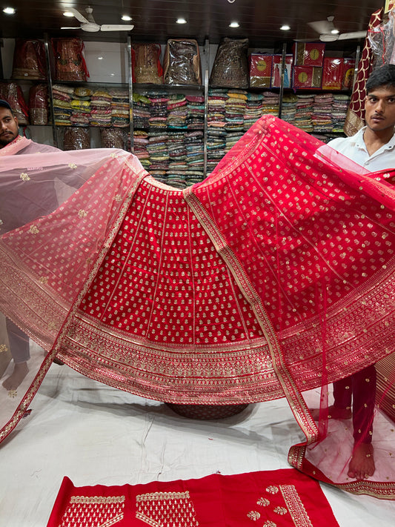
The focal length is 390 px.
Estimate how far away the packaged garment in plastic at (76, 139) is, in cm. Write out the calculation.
Opposite edges: (63, 138), (90, 138)
True span ≈ 27.6 cm
Apparent span = 90 − 63 = 27 px
Depth = focal length × true span ÷ apparent span = 390 × 27.6 ÷ 27 = 398.7 cm
